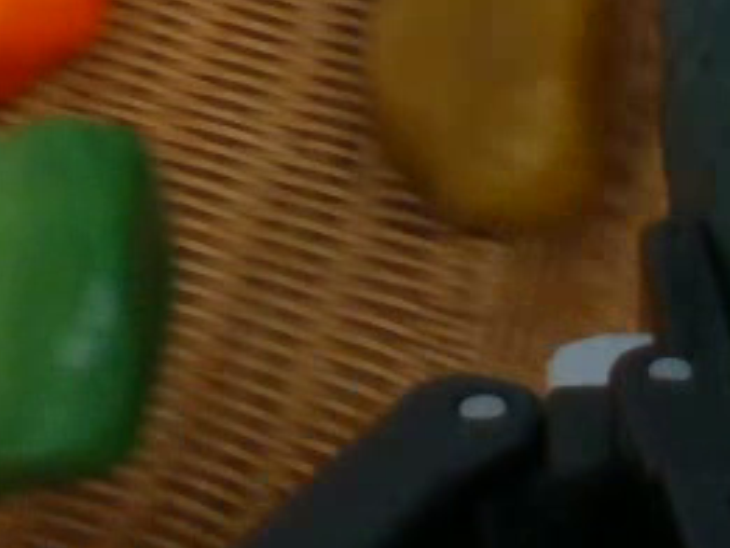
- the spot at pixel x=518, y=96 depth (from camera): 0.38 metres
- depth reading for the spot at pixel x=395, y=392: 0.41 metres
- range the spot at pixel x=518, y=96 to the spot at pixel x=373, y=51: 0.04 metres
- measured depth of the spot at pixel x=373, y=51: 0.39 metres
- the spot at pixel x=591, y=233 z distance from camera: 0.41 metres
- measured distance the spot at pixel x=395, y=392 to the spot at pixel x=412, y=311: 0.02 metres
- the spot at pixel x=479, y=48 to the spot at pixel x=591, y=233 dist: 0.06 metres
